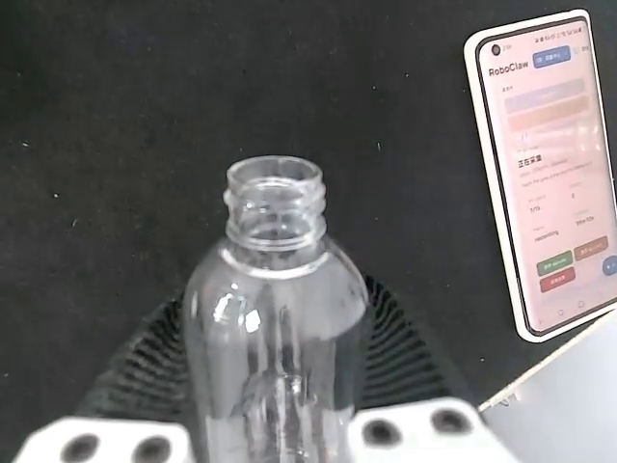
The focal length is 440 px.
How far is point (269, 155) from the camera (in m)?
0.191
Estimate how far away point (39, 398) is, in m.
0.178
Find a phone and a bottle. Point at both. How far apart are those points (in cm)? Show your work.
Phone: pixel (532, 71), depth ≈ 21.9 cm
Bottle: pixel (275, 347), depth ≈ 10.0 cm
Difference across the image ≈ 16.0 cm
Depth difference = 21.9 − 10.0 = 11.9 cm
Straight-line distance = √(difference across the image² + depth difference²) = √(16.0² + 11.9²) = 19.9 cm
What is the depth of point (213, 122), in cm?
18.4
